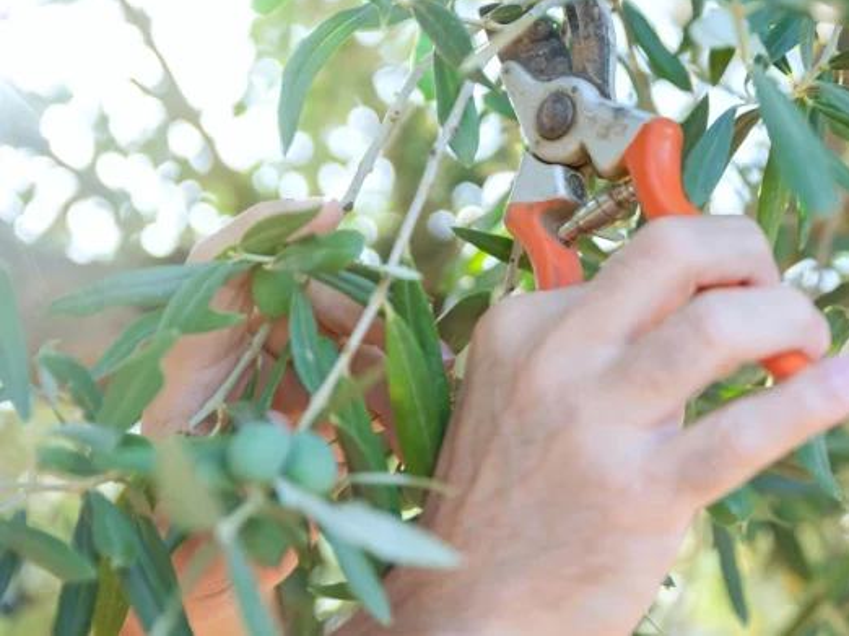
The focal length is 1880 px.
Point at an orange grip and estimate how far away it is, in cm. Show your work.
Pixel: (670, 199)
Endpoints: (638, 134), (784, 378)
Apparent size = √((784 − 638)² + (378 − 134)²) = 284 px
Real size ≈ 11.1 cm
Distance = focal length × real size ÷ apparent size = 1880 × 11.1 ÷ 284 = 73.5 cm
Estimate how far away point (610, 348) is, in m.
0.664
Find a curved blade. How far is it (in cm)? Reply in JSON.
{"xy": [586, 28], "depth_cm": 80.2}
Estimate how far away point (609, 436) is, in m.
0.648
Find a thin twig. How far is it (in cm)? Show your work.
Pixel: (392, 259)
Endpoints: (308, 428), (474, 83)
Apparent size = √((474 − 308)² + (428 − 83)²) = 383 px
Real size ≈ 14.2 cm
Distance = focal length × real size ÷ apparent size = 1880 × 14.2 ÷ 383 = 69.7 cm
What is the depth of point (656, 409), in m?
0.647
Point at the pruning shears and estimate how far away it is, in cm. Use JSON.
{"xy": [586, 142], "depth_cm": 76.6}
